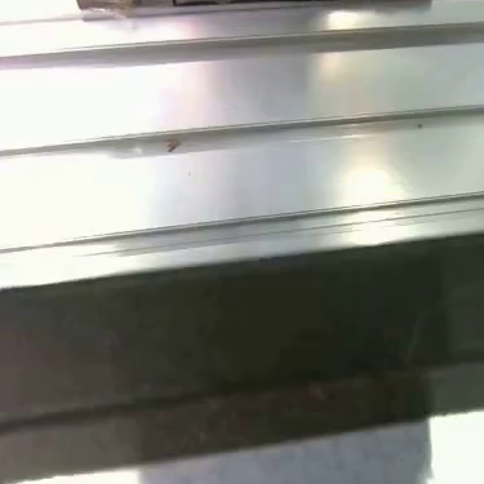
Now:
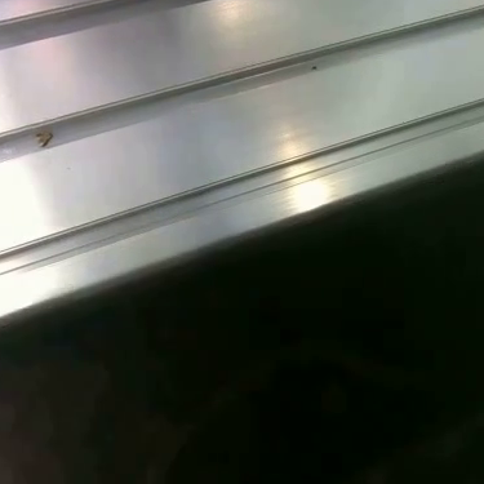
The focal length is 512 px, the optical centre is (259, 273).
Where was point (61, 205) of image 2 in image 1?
[177, 204]
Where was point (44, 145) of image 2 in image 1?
[171, 150]
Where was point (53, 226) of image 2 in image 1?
[165, 221]
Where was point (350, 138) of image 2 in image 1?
[440, 195]
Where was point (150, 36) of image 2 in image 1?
[280, 74]
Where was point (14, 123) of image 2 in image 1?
[151, 127]
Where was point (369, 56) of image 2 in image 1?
[472, 124]
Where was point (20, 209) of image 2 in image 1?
[141, 201]
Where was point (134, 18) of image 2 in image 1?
[270, 57]
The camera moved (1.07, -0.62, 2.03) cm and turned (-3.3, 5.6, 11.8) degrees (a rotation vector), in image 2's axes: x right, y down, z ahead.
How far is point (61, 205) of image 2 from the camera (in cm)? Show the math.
Same point in image 1: (177, 204)
Lens distortion: small
Without the rotation = (177, 204) rotated by (3.3, -5.6, -11.8) degrees = (108, 196)
Shift in x = 108 − 61 = 47 px
Pixels from centre = 108 − 259 = -151 px
Depth = (focal length × move right − pixels from centre × move ahead) / shift = (512 × 1.07 − (-151) × 2.03) / 47 = (547.84 − (-306.53)) / 47 = 854.37 / 47 = 18.2 cm
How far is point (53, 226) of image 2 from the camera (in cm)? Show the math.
Same point in image 1: (165, 221)
Lens distortion: small
Without the rotation = (165, 221) rotated by (3.3, -5.6, -11.8) degrees = (100, 216)
Shift in x = 100 − 53 = 47 px
Pixels from centre = 100 − 259 = -159 px
Depth = (focal length × move right − pixels from centre × move ahead) / shift = (512 × 1.07 − (-159) × 2.03) / 47 = (547.84 − (-322.77)) / 47 = 870.61 / 47 = 18.5 cm
